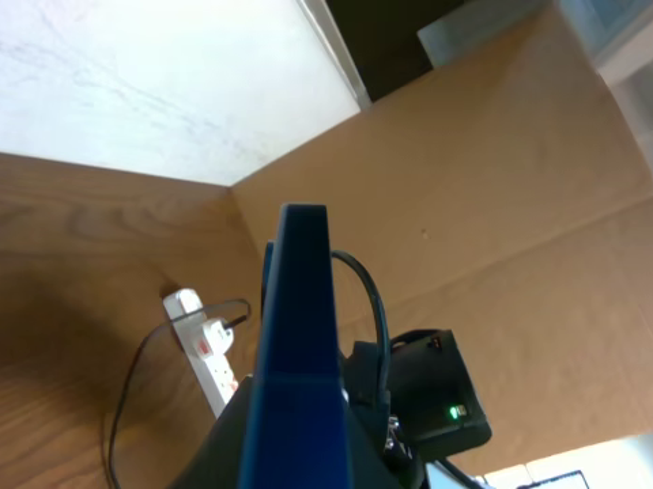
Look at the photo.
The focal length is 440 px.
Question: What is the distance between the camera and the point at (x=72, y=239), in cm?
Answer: I'd say 51.2 cm.

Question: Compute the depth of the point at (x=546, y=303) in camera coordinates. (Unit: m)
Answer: Its depth is about 0.893 m.

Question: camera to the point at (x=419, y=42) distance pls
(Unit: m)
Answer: The depth is 0.945 m.

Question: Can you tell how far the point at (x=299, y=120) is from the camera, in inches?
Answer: It's about 32.7 in away.

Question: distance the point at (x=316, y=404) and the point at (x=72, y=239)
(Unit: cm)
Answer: Roughly 54.3 cm.

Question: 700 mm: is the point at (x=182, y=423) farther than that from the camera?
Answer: nope

